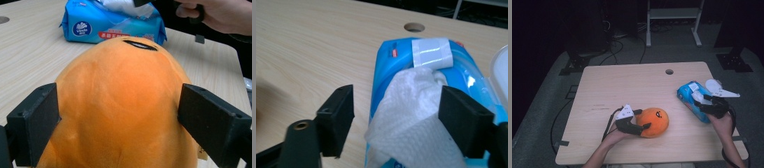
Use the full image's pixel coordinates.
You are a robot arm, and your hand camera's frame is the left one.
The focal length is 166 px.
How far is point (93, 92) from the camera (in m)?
0.093
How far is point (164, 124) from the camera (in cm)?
9.1
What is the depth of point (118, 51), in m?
0.106
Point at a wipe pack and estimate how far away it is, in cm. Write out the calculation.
Pixel: (110, 24)
Edge pixels: (64, 15), (161, 18)
Size in pixels = √((161 − 64)² + (18 − 15)²) = 97 px
Physical size ≈ 18.7 cm
Distance = focal length × physical size / size in pixels = 166 × 18.7 / 97 = 32.0 cm
